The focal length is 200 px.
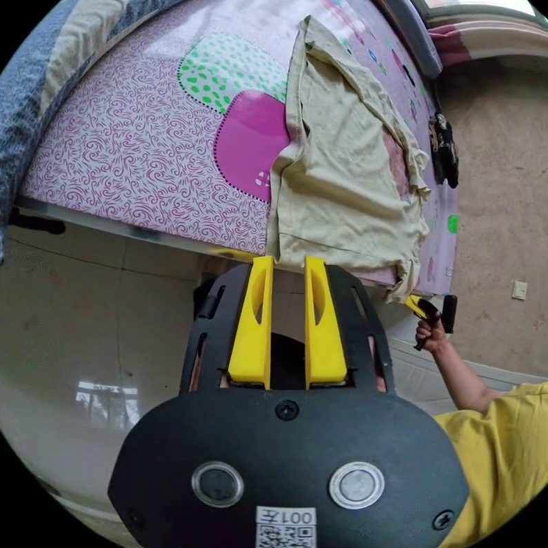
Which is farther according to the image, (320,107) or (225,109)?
(320,107)

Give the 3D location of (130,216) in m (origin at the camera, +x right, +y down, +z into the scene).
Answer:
(-0.120, -0.044, 0.133)

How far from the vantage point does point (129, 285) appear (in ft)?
2.283

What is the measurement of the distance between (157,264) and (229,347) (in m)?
0.837

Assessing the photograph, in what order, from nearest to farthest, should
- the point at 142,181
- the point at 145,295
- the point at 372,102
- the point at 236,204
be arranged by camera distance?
the point at 142,181
the point at 236,204
the point at 372,102
the point at 145,295

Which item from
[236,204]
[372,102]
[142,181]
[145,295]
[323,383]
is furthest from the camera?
[145,295]

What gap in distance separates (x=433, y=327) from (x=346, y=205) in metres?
0.466

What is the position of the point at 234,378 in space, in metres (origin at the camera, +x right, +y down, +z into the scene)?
(-0.015, 0.038, 0.066)

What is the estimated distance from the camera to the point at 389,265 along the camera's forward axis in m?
0.415

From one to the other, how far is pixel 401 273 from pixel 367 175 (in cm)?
30.2

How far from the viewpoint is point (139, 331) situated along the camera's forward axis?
749 mm

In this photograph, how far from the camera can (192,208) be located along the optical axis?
0.163 metres

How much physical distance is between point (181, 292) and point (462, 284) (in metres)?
1.725

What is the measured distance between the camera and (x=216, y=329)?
80mm

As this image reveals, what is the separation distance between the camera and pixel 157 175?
13.8cm

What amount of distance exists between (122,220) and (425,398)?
7.285 ft

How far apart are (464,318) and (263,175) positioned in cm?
154.8

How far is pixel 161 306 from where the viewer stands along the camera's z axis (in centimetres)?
80.0

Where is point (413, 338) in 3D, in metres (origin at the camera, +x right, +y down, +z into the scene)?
(1.031, 0.503, 1.190)

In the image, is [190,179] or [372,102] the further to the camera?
[372,102]

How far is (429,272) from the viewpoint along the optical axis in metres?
0.828

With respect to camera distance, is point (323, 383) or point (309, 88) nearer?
point (323, 383)

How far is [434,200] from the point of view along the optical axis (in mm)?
764
